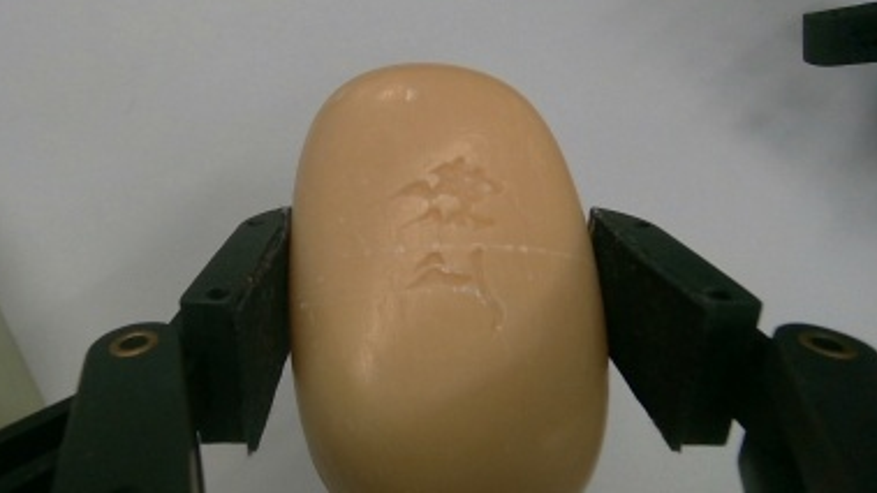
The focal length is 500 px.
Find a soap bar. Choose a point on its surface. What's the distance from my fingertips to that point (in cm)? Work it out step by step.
Where the fingertips would meet: at (431, 248), depth ≈ 11.4 cm
Soap bar: at (447, 336), depth ≈ 7.5 cm
Forward = object depth − fingertip depth = 7.5 − 11.4 = -3.9 cm
Right of the fingertips ≈ -0.1 cm
Down from the fingertips ≈ 1.1 cm
Distance = √(forward² + right² + down²) = √((-3.9)² + (-0.1)² + 1.1²) = 4.1 cm
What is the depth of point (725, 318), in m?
0.066
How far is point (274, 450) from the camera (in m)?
0.153
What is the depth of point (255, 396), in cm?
7.5
